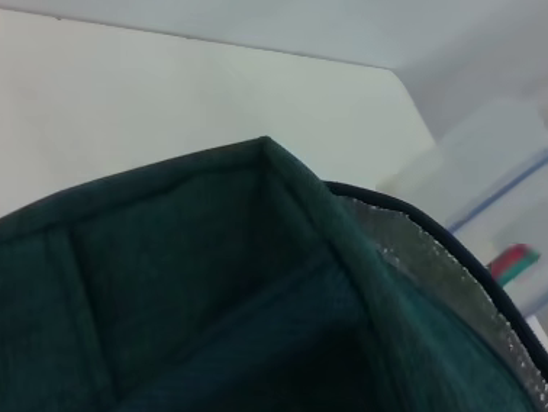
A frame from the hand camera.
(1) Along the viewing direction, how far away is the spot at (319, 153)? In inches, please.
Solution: ~29.3 in.
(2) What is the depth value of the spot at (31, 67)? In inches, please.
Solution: ~20.3 in.
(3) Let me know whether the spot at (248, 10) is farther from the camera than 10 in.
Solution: Yes.
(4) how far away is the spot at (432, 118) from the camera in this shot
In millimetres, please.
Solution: ~1229 mm.
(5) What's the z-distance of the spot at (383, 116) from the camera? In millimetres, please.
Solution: ~880 mm.
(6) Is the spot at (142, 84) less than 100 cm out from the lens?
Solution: Yes.
